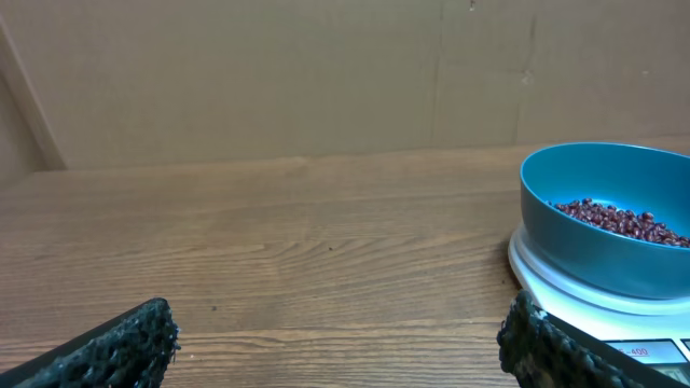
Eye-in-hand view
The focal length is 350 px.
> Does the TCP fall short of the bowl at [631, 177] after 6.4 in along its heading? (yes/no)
Yes
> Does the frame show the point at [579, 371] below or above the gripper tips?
Below
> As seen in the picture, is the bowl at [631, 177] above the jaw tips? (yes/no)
Yes
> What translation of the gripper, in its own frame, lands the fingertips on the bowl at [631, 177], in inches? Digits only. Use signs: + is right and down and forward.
10.9, 2.4, 9.5
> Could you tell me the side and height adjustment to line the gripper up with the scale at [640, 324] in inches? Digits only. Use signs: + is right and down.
8.7, 5.1
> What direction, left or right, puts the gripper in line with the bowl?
right
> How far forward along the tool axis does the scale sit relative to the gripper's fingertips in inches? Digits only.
4.7
